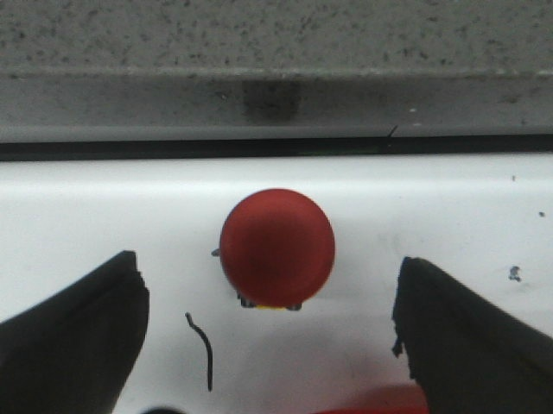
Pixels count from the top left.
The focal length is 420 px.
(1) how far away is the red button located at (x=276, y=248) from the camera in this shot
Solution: approx. 13.7 cm
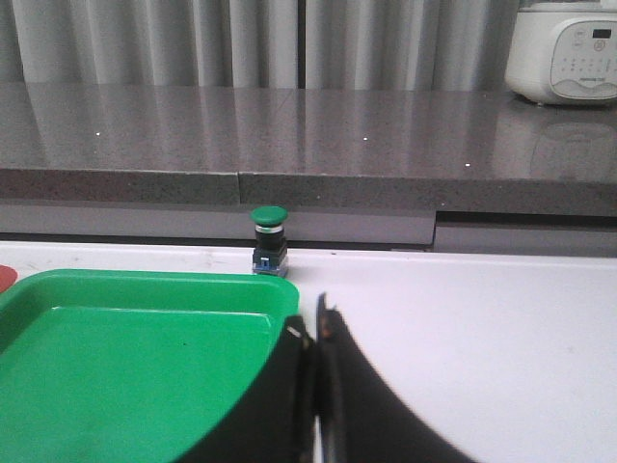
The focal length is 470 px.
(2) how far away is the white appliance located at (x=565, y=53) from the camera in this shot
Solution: approx. 82.1 cm
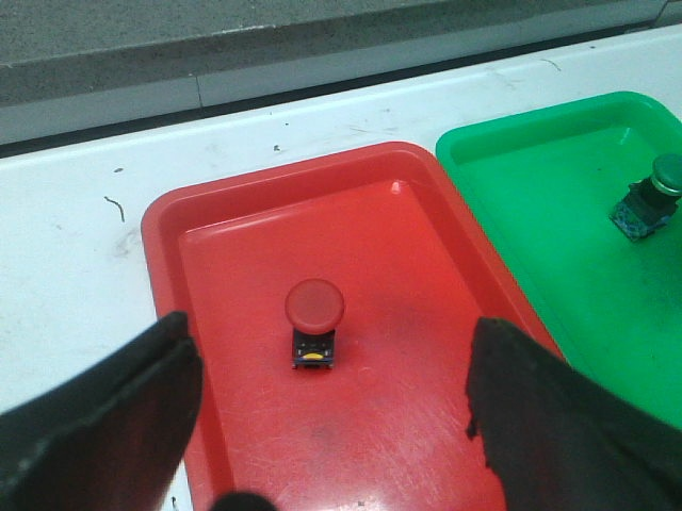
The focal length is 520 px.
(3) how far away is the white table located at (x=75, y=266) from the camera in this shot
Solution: approx. 42.3 cm
